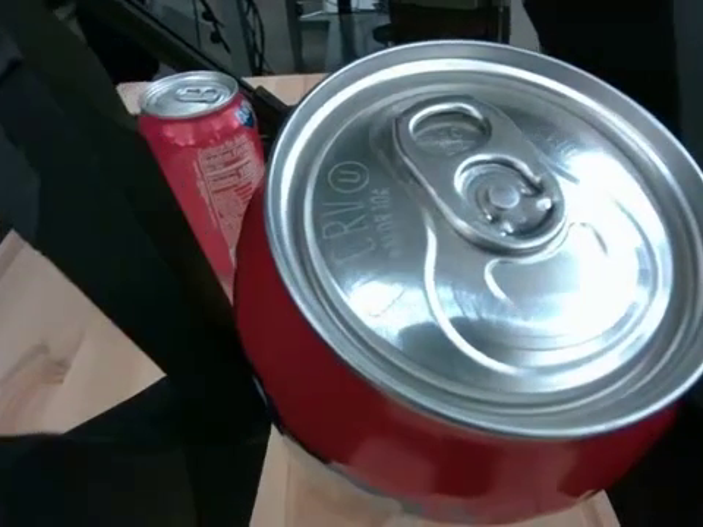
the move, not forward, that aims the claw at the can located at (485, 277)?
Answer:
0.0 inches to the right and 1.3 inches up
